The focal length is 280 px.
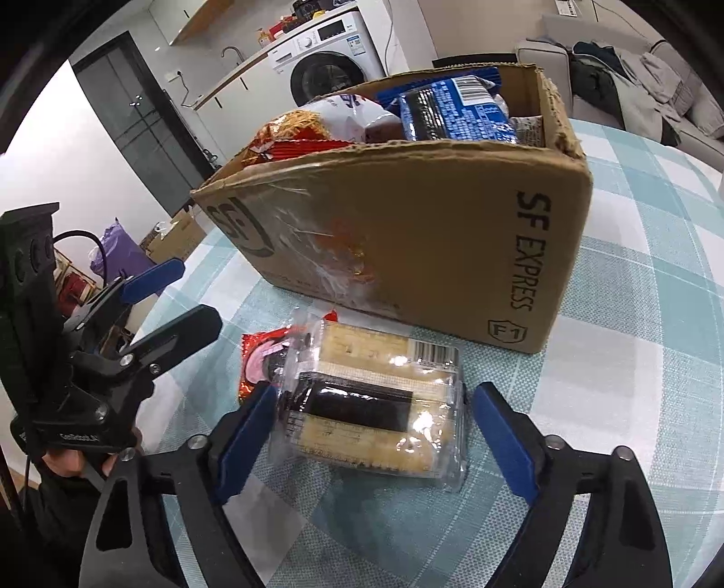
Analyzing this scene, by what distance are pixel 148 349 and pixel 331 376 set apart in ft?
0.402

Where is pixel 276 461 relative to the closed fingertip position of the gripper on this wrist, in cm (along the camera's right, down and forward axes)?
(-6.0, 5.2, 1.2)

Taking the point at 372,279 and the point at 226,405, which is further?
the point at 226,405

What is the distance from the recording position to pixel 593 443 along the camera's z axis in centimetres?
9.3

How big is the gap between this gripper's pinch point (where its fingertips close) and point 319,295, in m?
0.090

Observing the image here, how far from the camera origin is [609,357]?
11.2cm

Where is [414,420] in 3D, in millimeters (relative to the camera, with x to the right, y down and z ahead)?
(16, 45, 109)

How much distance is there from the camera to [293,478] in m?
0.132

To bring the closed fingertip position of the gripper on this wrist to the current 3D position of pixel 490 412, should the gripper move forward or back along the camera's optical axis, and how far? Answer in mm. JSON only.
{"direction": "back", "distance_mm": 35}

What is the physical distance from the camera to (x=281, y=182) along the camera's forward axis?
10.1 cm

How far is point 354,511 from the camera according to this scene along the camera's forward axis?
11.4 cm

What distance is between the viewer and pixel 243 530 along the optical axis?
0.118m

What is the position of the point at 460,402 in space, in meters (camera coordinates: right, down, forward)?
(0.039, 0.041, 0.118)

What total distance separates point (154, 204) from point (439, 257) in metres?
2.043

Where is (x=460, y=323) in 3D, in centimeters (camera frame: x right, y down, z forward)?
(4.3, 0.5, 13.4)

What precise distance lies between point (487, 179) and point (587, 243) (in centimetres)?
15.8

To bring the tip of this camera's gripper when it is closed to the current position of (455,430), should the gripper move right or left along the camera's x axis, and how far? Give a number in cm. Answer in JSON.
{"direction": "right", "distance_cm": 3.4}

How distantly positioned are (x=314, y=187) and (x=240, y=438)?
9.3 centimetres

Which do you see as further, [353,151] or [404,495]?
[404,495]

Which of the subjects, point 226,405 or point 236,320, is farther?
point 236,320

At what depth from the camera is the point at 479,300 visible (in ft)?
0.359

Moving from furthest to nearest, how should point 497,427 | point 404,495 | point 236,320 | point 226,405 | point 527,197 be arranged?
point 236,320 > point 226,405 > point 404,495 > point 497,427 > point 527,197

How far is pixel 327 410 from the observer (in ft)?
0.360

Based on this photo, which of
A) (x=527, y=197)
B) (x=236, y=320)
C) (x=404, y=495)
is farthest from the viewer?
(x=236, y=320)

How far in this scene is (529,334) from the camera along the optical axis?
0.372ft

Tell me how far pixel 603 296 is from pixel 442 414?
13.0 centimetres
